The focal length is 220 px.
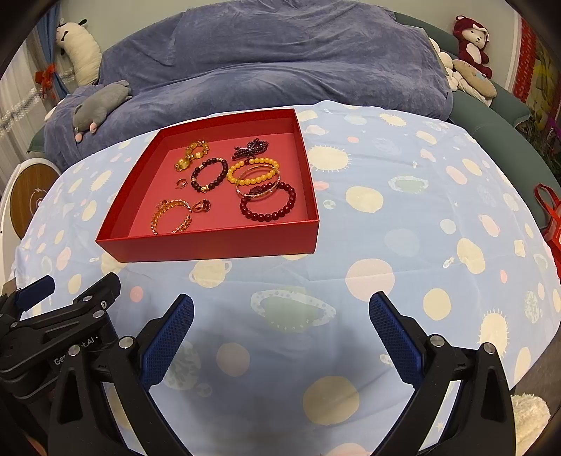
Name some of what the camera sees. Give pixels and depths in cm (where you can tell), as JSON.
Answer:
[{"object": "gold bangle", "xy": [171, 218]}, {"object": "red bag", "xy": [554, 219]}, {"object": "dark red bead bracelet", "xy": [268, 206]}, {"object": "yellow bead bracelet", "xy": [252, 171]}, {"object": "shallow red tray", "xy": [210, 249], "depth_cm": 19.7}]

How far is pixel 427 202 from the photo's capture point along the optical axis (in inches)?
9.56

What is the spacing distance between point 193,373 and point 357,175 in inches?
11.67

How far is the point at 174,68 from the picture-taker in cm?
88.7

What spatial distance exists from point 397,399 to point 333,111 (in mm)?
486

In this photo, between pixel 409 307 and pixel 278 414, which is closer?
pixel 278 414

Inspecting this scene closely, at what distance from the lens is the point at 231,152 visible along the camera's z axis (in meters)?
0.32

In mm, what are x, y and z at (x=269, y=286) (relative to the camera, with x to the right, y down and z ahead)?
(-11, 46, 196)

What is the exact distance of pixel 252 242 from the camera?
7.49 inches

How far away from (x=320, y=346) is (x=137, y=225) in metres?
0.27

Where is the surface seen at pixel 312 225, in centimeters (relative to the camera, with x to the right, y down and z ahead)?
(2.4, -0.9, 17.4)

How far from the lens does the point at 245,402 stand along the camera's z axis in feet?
0.45

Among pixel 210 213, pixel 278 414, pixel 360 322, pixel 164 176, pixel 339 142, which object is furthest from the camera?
pixel 339 142

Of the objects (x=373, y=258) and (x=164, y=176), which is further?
(x=164, y=176)

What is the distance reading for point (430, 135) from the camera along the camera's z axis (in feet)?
1.16

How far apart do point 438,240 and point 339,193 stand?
136 mm

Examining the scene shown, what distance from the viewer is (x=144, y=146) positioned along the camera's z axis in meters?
0.38

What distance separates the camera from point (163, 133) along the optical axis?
31.8 centimetres
